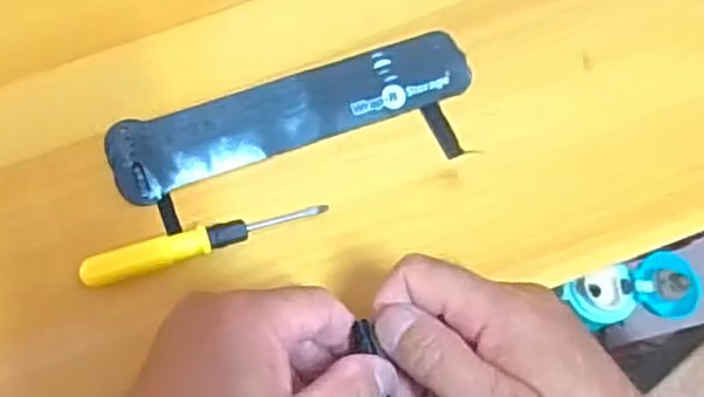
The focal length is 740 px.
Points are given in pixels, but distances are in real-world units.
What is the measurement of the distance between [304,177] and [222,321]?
13.5 cm

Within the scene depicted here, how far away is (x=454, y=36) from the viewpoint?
0.44 metres

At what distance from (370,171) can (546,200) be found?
9.4 centimetres

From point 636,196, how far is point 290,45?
204 mm

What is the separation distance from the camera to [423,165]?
1.370 ft

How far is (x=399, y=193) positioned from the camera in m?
0.41

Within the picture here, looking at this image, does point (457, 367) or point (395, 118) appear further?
point (395, 118)

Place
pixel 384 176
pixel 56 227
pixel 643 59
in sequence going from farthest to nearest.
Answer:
1. pixel 643 59
2. pixel 384 176
3. pixel 56 227

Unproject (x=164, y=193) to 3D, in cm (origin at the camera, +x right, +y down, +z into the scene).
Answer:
(-10.2, -0.3, 38.9)

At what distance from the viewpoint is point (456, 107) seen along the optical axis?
430 mm

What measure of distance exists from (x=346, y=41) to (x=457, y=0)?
2.66 inches

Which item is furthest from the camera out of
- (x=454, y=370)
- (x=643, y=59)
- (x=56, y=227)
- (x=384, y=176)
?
(x=643, y=59)

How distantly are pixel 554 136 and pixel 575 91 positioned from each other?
0.03 meters

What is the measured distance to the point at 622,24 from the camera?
0.47 m

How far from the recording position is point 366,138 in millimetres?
416

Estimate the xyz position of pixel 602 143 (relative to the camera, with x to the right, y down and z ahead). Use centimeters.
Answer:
(13.1, -2.8, 44.0)

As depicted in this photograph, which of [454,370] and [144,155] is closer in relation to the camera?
[454,370]

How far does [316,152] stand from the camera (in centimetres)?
40.9

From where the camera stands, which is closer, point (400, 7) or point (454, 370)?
point (454, 370)

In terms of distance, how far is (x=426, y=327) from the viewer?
0.31 m

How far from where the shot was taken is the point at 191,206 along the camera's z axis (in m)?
0.39

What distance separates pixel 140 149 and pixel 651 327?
2.269ft

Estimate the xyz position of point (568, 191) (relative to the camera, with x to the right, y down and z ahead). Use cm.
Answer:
(11.1, -0.2, 42.8)
